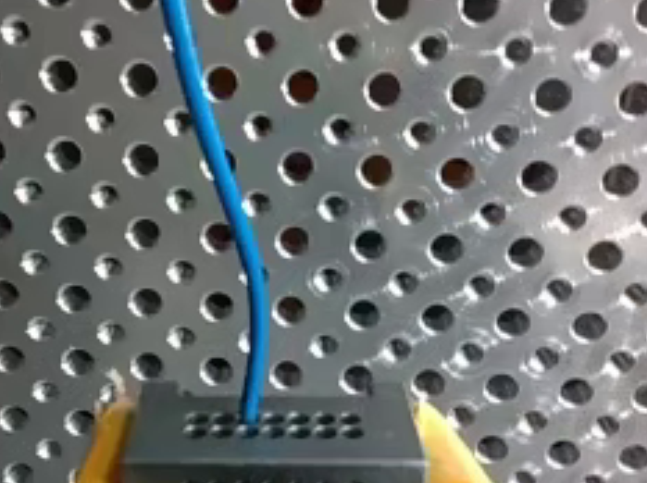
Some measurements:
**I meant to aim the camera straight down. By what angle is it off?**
18°

